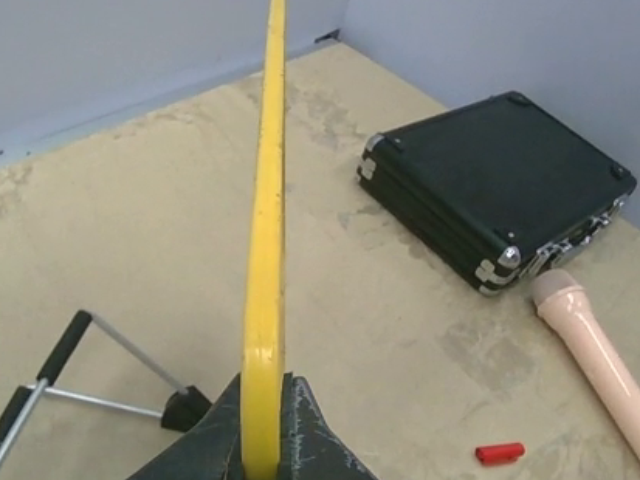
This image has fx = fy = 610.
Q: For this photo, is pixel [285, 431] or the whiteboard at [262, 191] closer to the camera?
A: pixel [285, 431]
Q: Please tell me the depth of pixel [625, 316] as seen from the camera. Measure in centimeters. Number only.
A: 65.1
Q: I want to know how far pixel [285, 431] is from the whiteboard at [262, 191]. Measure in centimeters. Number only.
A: 4.9
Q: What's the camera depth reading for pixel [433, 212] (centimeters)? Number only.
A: 62.1
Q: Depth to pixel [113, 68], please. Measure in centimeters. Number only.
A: 65.8
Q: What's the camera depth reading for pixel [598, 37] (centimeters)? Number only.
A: 76.4
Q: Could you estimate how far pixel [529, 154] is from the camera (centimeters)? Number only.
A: 71.5
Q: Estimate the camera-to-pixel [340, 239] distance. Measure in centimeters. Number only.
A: 61.6
